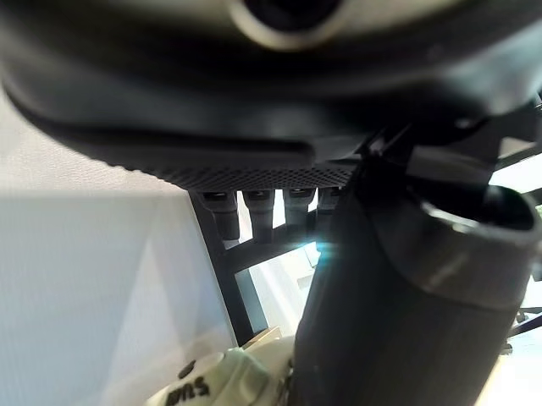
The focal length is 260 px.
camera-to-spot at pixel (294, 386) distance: 8.6 cm
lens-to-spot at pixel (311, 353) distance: 7.7 cm
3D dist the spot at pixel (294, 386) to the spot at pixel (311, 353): 1.9 cm
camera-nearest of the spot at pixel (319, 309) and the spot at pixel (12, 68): the spot at pixel (12, 68)
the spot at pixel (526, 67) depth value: 4.5 cm
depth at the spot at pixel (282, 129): 5.5 cm
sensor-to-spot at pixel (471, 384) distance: 6.3 cm
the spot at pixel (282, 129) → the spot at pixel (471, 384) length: 7.7 cm
